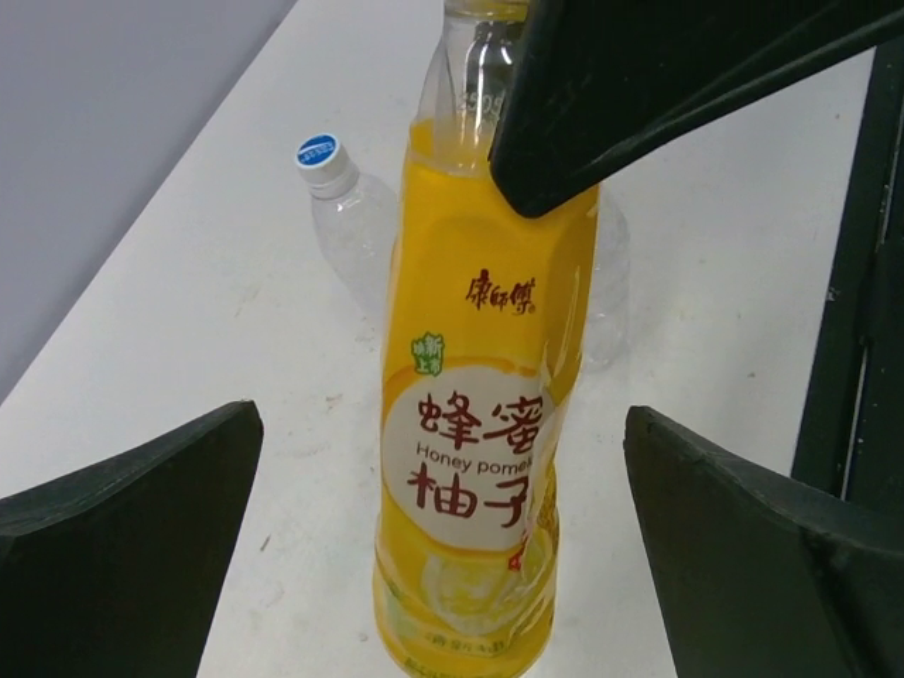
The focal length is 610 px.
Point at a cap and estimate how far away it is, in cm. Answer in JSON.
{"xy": [329, 173], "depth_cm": 35.1}
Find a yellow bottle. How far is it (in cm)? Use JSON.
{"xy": [492, 269], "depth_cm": 11.7}
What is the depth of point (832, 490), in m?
0.402
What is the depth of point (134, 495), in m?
0.093
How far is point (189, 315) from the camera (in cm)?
60.9
